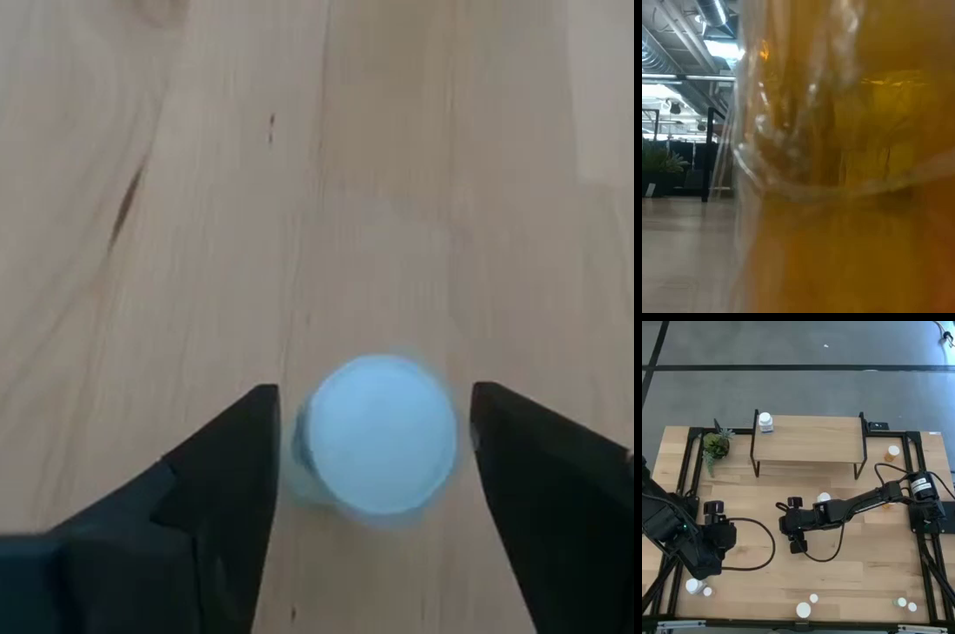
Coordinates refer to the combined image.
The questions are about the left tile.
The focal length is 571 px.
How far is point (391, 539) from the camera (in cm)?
14.7
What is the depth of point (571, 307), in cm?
18.0
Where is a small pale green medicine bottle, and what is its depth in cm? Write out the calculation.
Position in the image: (378, 435)
Opposite edges: (325, 379), (437, 490)
Span in the image = sqrt((437 - 325)^2 + (490 - 379)^2) = 158 px
Real span ≈ 2.5 cm
Distance = focal length * real span / span in the image = 571 * 2.5 / 158 = 9.0 cm
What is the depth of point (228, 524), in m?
0.068
